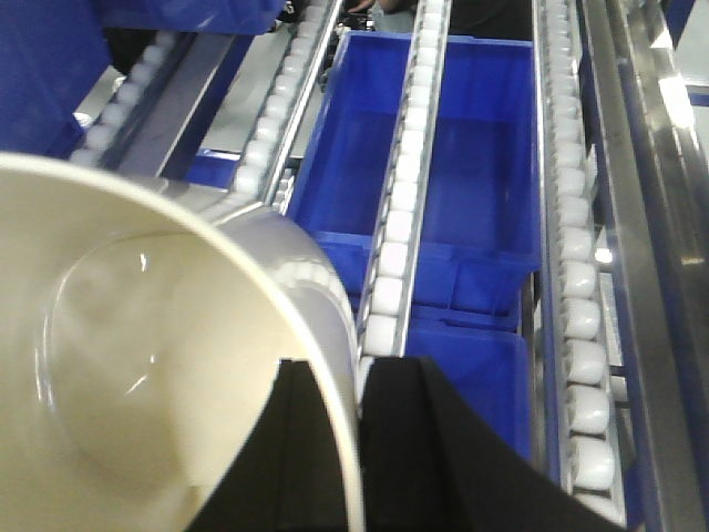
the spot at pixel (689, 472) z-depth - 33 cm
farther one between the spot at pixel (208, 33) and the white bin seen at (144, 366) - the spot at pixel (208, 33)
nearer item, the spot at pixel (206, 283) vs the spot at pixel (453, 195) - the spot at pixel (206, 283)
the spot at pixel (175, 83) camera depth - 56 cm
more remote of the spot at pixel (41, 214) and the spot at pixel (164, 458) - the spot at pixel (164, 458)
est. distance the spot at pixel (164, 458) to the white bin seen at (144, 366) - 3 cm
